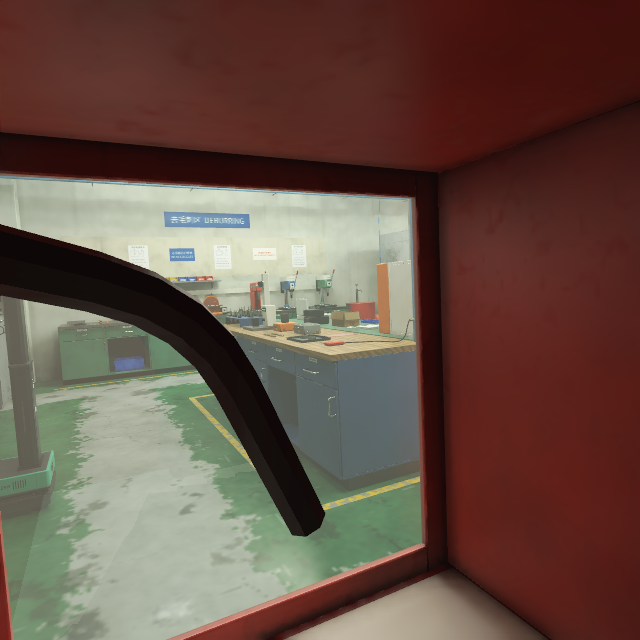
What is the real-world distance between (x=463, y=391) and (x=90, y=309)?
1.722ft

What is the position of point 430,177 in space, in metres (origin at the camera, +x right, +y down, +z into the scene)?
(0.155, -0.200, 0.629)

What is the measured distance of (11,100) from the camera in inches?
13.37

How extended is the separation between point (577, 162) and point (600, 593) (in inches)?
17.46

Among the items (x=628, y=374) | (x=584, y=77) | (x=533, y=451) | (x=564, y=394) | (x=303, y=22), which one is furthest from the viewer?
(x=533, y=451)

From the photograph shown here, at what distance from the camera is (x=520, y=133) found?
475 millimetres

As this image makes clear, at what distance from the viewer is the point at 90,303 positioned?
19.4 cm

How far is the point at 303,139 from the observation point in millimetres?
461

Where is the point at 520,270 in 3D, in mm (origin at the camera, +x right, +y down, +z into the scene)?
(233, -58, 520)

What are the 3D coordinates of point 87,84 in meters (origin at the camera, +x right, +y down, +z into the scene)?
(-0.166, -0.168, 0.320)

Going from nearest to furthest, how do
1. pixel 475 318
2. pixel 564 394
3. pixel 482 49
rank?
pixel 482 49
pixel 564 394
pixel 475 318

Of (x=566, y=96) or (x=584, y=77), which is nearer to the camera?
(x=584, y=77)

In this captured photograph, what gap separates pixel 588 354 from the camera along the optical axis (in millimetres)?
456

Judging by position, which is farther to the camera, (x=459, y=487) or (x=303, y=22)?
(x=459, y=487)

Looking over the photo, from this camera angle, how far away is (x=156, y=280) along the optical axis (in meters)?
0.210

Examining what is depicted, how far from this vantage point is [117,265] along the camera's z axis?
199 millimetres

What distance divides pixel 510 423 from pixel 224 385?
0.432 metres

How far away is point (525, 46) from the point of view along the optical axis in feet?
0.970

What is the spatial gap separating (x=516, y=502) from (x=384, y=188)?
0.431 meters

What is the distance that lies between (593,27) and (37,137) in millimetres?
456

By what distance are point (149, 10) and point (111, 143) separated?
0.238 meters

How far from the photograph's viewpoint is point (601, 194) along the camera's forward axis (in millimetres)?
432

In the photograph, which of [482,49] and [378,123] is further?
[378,123]
